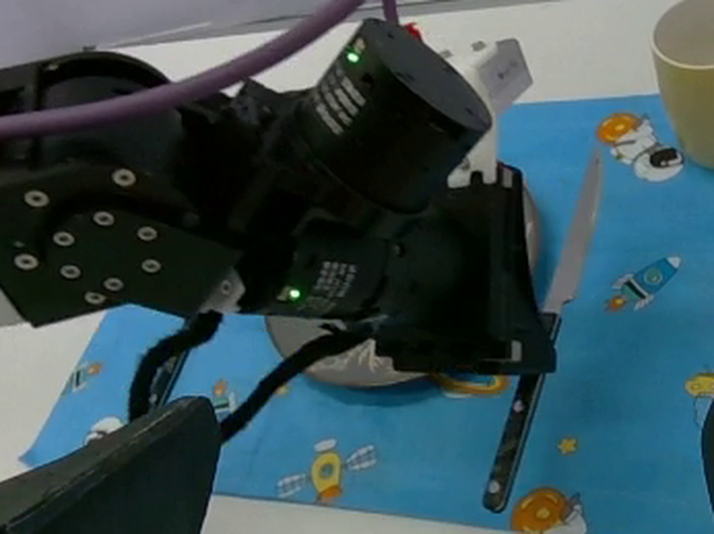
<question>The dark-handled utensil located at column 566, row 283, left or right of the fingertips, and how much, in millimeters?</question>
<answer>right by 63 mm</answer>
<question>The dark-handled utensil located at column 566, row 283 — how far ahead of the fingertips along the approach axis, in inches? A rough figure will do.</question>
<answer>9 in</answer>
